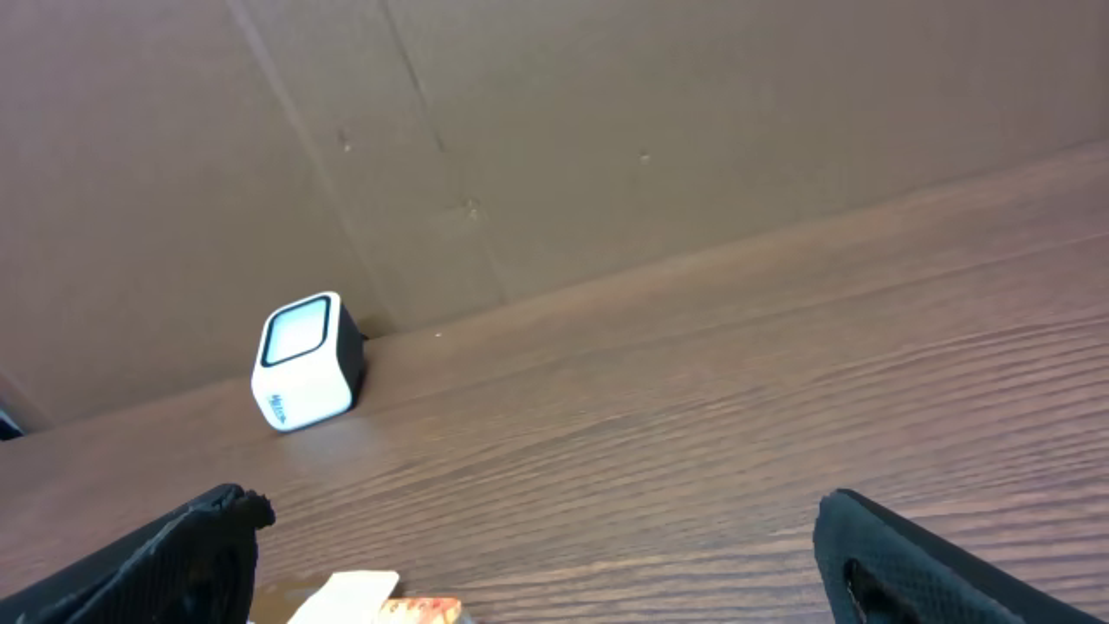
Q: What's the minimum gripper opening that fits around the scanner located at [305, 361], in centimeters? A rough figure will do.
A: around 12 centimeters
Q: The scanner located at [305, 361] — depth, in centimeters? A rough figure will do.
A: around 53 centimeters
